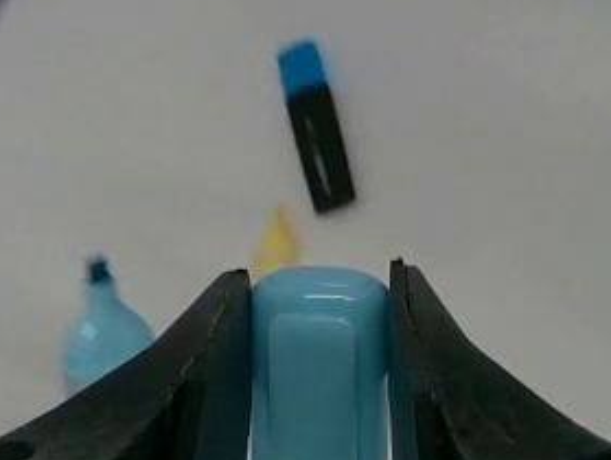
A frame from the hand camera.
Question: Which one's nearer, the spot at <542, 244> or the spot at <193, 426>? Reply in plain English.
Answer: The spot at <193, 426>, I think.

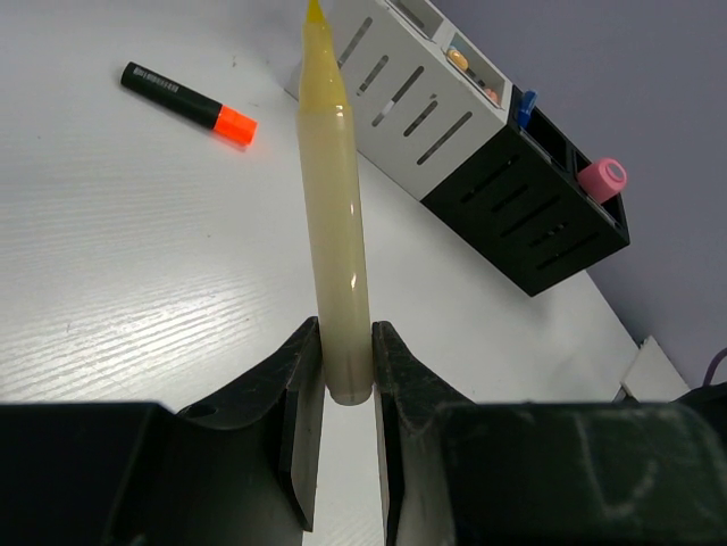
Question: Which one's nearer, the spot at <449, 120> or the spot at <657, 233>? Reply in plain English.
Answer: The spot at <449, 120>, I think.

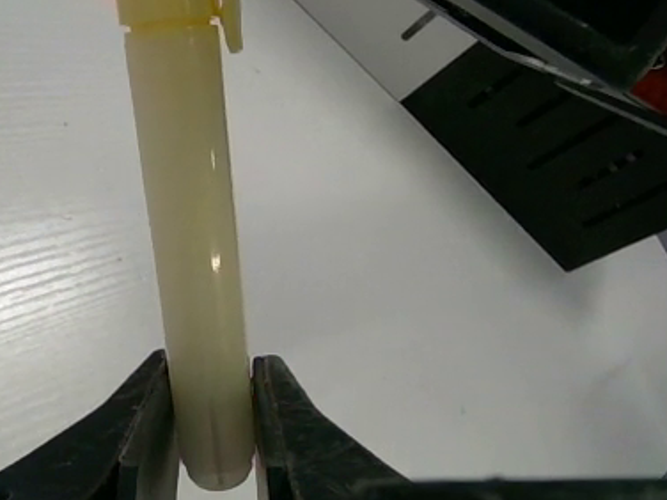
Question: Which one's nearer, the spot at <368, 153> or the spot at <277, 314>? Reply in plain English.
Answer: The spot at <277, 314>, I think.

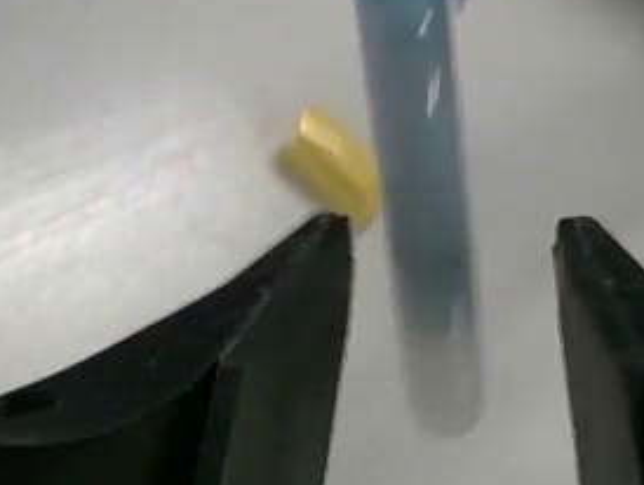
Question: Which one's nearer, the spot at <440, 187> or the spot at <309, 420>? Reply in plain English.
Answer: The spot at <309, 420>, I think.

